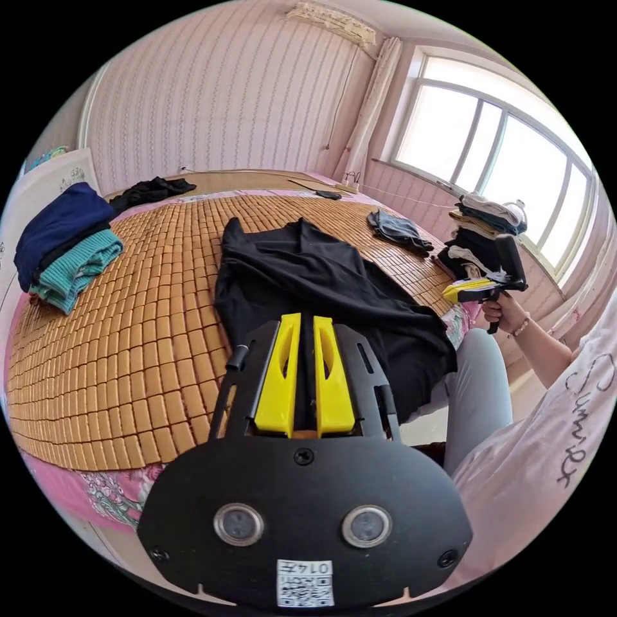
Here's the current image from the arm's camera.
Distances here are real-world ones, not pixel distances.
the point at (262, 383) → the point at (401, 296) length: 0.379m
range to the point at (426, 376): 0.276m
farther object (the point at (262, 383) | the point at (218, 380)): The point at (218, 380)
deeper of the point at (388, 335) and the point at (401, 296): The point at (401, 296)
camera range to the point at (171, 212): 0.470m
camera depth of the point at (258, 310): 0.268m
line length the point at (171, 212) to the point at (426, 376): 0.869m
